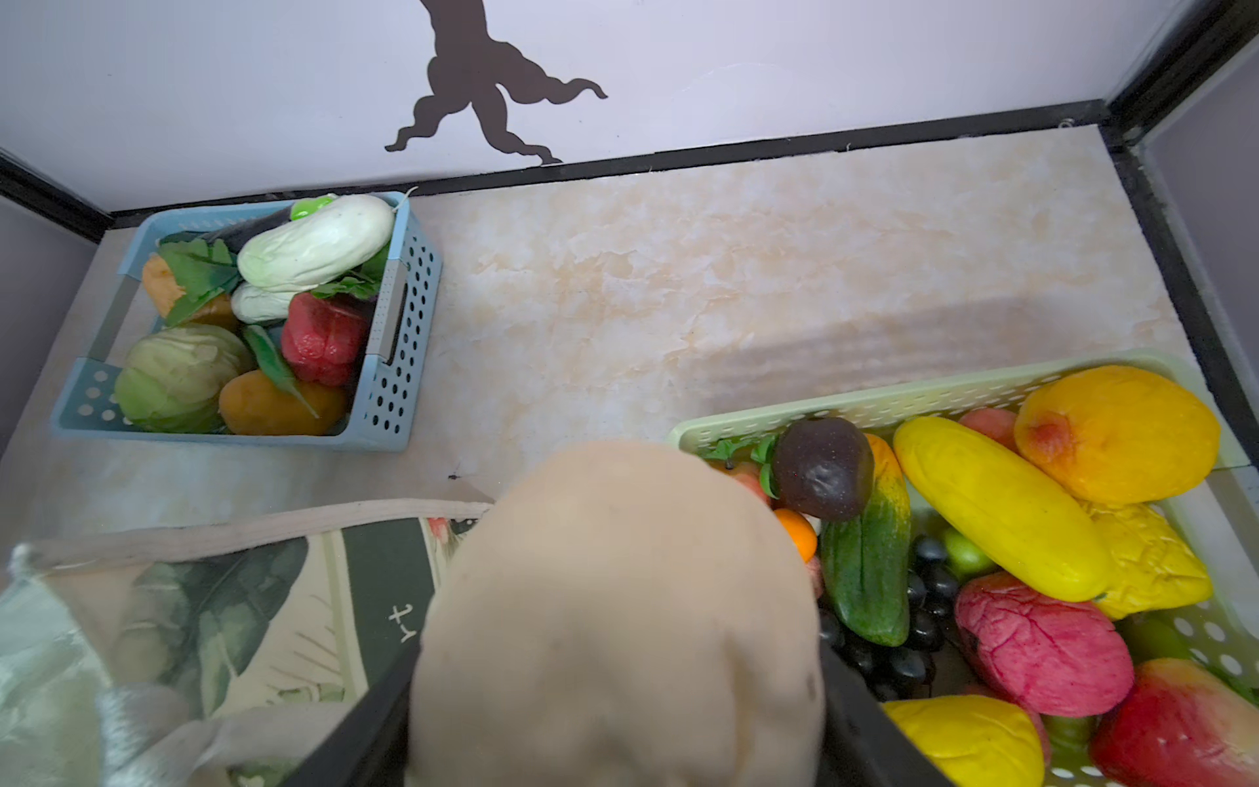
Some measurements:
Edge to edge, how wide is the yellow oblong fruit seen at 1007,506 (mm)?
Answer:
The yellow oblong fruit seen at 1007,506 has a width of 52 millimeters.
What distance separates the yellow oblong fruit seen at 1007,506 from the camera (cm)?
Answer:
Measured from the camera, the yellow oblong fruit seen at 1007,506 is 23.9 centimeters away.
